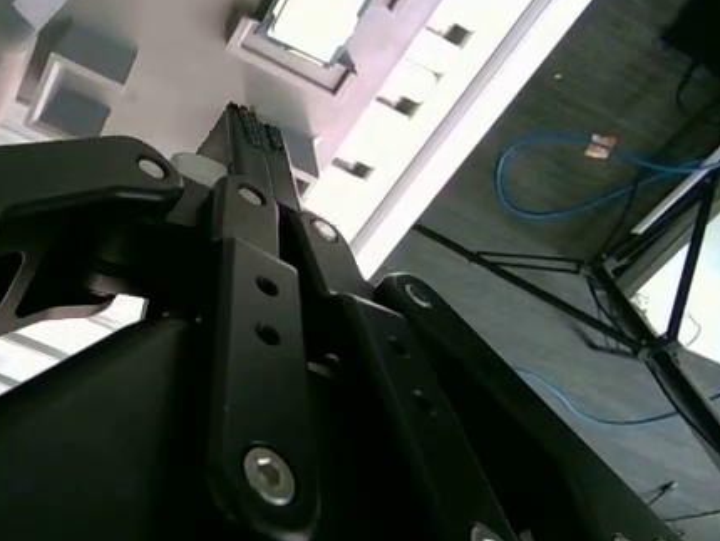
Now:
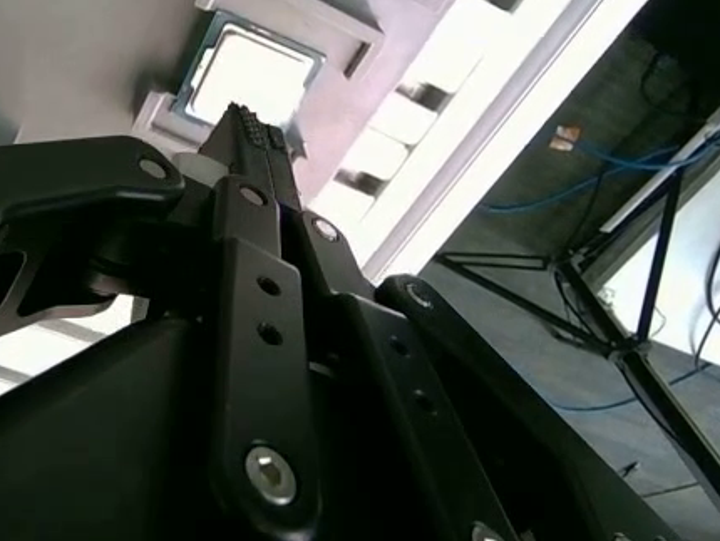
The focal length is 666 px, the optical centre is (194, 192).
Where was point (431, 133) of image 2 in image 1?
[454, 64]
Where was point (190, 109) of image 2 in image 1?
[271, 33]
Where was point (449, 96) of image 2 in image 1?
[469, 33]
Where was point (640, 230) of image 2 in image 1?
[672, 240]
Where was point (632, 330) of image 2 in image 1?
[662, 331]
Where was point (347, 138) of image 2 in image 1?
[387, 66]
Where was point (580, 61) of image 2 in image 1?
[572, 6]
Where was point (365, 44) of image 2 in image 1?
out of view
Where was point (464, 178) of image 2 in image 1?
[481, 102]
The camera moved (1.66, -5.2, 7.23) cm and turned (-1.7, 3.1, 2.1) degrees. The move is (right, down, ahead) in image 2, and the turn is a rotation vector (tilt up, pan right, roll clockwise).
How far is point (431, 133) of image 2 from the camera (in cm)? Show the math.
In image 1: (454, 64)
Lens distortion: small
Corrected for the turn = (454, 64) rotated by (1.7, -3.1, -2.1) degrees = (410, 37)
Disparity in y = 37 − 133 = -96 px
Pixels from centre = 37 − 192 = -155 px
Depth = (focal length × move down − pixels from centre × move ahead) / disparity = (666 × (-5.2) − (-155) × 7.23) / (-96) = (-3463.2 − (-1120.65)) / (-96) = -2342.55 / (-96) = 24.4 cm
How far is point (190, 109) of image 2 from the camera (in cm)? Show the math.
In image 1: (271, 33)
Lens distortion: small
Corrected for the turn = (271, 33) rotated by (1.7, -3.1, -2.1) degrees = (229, 11)
Disparity in y = 11 − 109 = -98 px
Pixels from centre = 11 − 192 = -181 px
Depth = (focal length × move down − pixels from centre × move ahead) / disparity = (666 × (-5.2) − (-181) × 7.23) / (-98) = (-3463.2 − (-1308.63)) / (-98) = -2154.57 / (-98) = 22.0 cm
